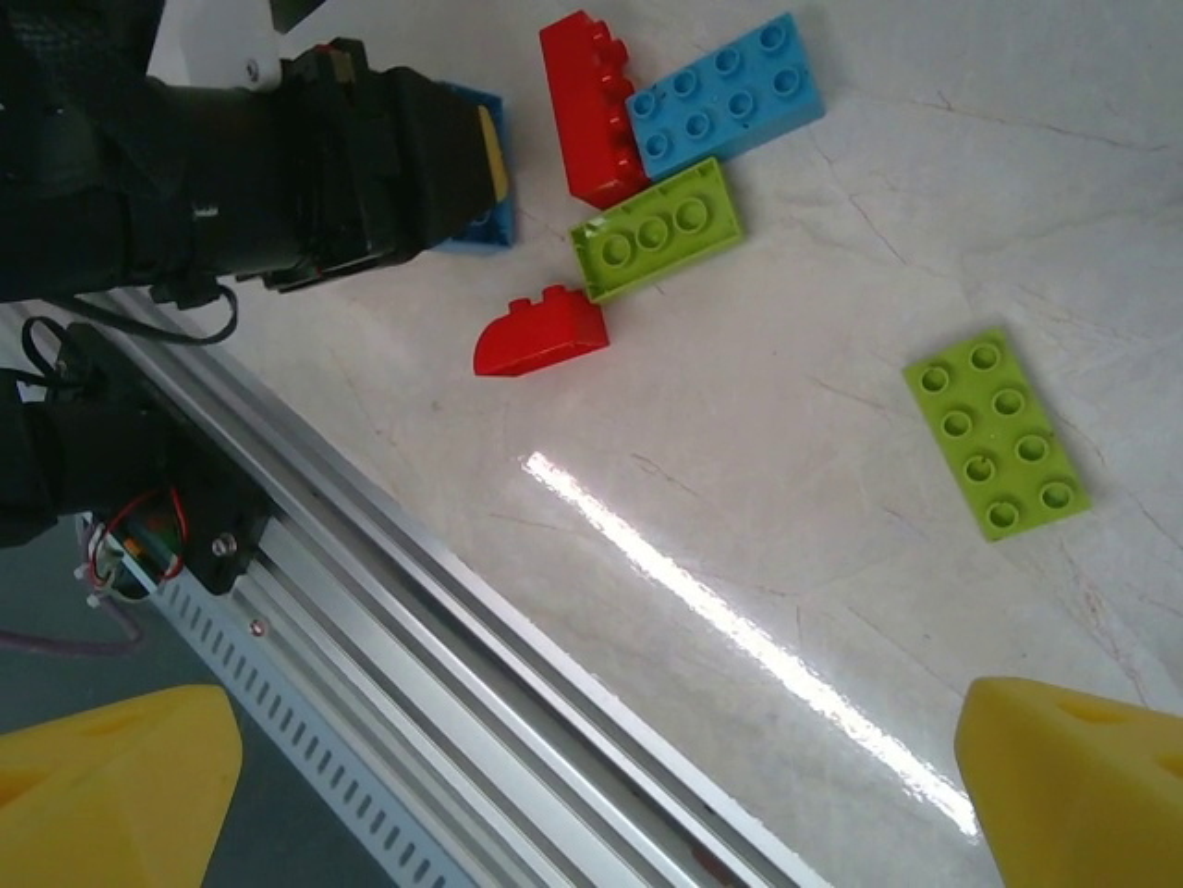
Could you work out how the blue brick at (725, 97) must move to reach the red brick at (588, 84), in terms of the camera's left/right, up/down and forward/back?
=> 4.8 centimetres left / 1.0 centimetres up / 1.0 centimetres forward
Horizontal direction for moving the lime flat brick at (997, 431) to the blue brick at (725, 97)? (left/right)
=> left
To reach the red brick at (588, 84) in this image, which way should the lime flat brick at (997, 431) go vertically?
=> up
